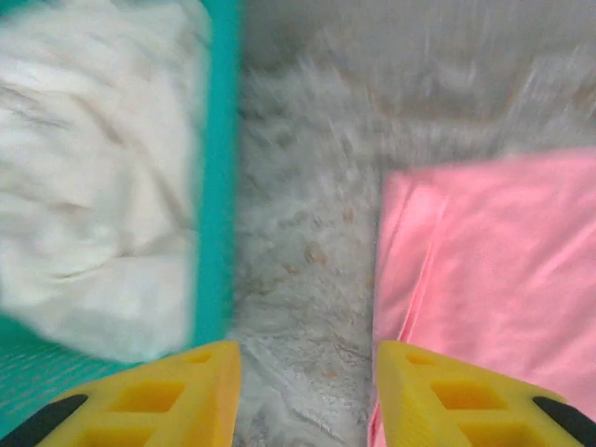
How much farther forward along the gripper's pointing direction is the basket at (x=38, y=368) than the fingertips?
about 9.3 centimeters
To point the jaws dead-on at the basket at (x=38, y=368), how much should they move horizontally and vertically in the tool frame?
16.7 centimeters left, then 10.6 centimeters down
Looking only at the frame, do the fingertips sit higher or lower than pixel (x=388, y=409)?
higher
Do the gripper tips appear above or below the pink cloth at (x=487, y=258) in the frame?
below
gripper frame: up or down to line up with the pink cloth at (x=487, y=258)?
down
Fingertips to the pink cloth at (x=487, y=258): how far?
about 16.9 centimeters
